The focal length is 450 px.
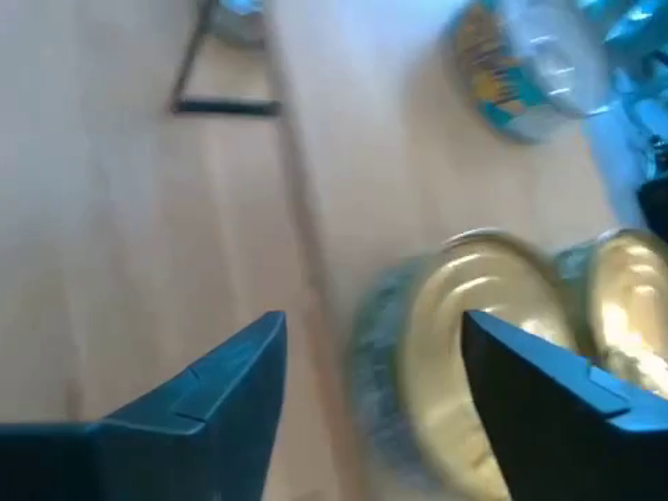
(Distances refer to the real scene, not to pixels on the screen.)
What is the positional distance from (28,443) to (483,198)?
0.199 m

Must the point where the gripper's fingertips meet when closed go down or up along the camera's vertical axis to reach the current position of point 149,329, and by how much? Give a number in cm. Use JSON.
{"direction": "down", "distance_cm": 2.6}

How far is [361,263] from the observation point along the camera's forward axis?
16.4 centimetres

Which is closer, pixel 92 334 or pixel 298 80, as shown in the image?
pixel 298 80

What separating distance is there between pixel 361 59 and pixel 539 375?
15.7 centimetres

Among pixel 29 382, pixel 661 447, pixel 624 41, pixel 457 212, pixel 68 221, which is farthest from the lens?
pixel 624 41

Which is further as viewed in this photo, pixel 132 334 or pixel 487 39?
pixel 132 334

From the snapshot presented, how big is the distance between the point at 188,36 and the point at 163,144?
89 mm

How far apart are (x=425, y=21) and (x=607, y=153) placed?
272.4cm

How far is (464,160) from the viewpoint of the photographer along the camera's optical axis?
20.7cm

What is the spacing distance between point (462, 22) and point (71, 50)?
0.760 feet

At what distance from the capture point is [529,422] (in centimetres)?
7.6

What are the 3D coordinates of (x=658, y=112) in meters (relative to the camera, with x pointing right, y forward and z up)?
(2.148, 2.948, 0.916)

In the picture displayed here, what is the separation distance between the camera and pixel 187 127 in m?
0.303

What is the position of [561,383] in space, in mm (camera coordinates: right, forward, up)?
(35, 69, -20)

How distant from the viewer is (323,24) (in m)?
0.185

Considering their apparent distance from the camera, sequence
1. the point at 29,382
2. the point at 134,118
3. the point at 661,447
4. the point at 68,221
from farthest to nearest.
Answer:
1. the point at 134,118
2. the point at 68,221
3. the point at 29,382
4. the point at 661,447

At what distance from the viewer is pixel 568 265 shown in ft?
0.647

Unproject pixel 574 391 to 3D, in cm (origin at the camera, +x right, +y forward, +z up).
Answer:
(3.6, 6.6, -2.1)

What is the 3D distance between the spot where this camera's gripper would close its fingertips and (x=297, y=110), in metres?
0.095

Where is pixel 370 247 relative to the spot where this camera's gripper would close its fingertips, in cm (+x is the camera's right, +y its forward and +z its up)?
(0.2, 5.9, 2.0)

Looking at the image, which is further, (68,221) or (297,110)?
(68,221)

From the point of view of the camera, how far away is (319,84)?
0.176 m

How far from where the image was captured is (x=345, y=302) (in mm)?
157

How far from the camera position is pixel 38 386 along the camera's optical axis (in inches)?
8.87

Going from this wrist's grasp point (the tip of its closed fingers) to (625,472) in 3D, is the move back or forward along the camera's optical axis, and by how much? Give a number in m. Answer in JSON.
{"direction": "back", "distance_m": 0.054}

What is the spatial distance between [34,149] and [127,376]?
0.136m
